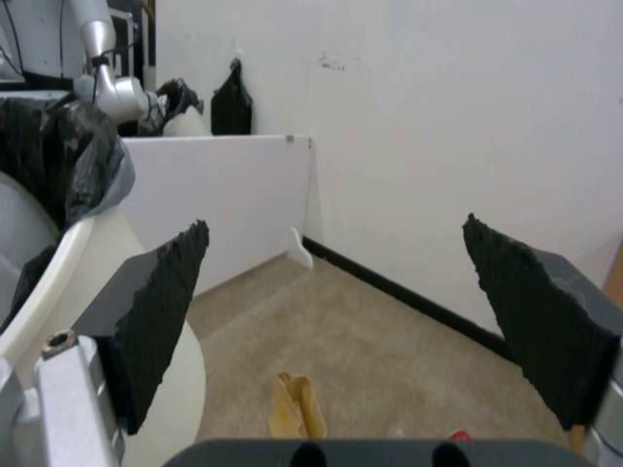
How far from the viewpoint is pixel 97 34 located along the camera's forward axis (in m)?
0.879

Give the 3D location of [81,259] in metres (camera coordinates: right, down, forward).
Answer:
(-0.148, 0.012, 0.198)

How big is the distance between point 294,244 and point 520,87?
3.150 feet

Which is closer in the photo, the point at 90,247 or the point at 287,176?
the point at 90,247

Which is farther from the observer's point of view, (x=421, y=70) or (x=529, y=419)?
(x=421, y=70)

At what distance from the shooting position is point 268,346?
0.979 metres

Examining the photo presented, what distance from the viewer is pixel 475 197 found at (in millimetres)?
1133

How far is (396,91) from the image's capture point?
1.233m

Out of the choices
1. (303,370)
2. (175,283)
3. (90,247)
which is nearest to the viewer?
(175,283)

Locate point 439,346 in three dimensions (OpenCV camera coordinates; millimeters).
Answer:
(453, 305, 1143)

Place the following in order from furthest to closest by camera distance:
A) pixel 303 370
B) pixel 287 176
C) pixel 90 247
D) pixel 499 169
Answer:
pixel 287 176 → pixel 499 169 → pixel 303 370 → pixel 90 247

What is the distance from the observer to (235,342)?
0.968 metres

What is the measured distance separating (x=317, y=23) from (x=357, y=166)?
505 millimetres

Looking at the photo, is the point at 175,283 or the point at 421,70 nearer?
the point at 175,283

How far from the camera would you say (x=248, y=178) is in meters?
1.159

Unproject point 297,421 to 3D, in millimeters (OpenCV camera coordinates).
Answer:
(-38, 321, 716)

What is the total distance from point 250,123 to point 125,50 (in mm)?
1386

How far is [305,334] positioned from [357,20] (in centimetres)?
95.5

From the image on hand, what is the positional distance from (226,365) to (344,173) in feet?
2.641

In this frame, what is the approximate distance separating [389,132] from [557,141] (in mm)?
547

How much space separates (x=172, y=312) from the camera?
0.090 meters

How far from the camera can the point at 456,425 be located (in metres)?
0.863

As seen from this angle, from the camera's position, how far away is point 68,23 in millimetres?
1019
